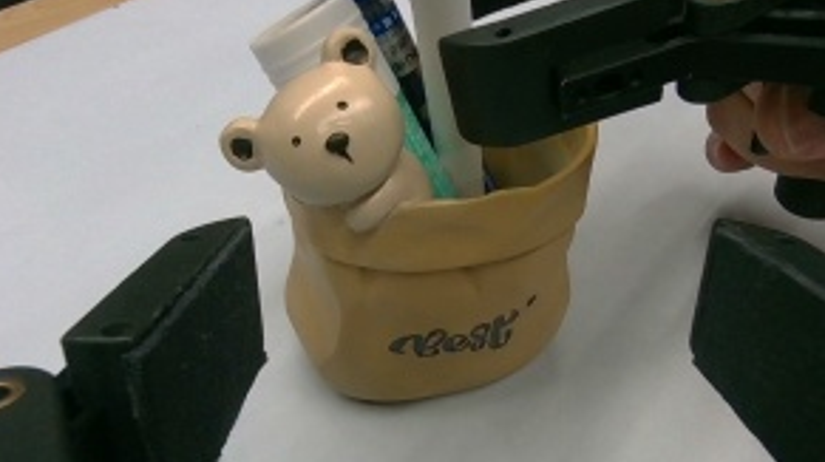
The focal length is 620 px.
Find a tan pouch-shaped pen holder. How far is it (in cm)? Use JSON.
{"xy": [443, 299], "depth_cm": 14.8}
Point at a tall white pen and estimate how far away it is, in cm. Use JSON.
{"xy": [443, 43], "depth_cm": 11.6}
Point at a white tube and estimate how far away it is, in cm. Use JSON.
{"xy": [301, 38], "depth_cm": 12.9}
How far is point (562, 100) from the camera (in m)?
0.12
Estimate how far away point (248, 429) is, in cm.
18.1
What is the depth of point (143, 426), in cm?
7.2
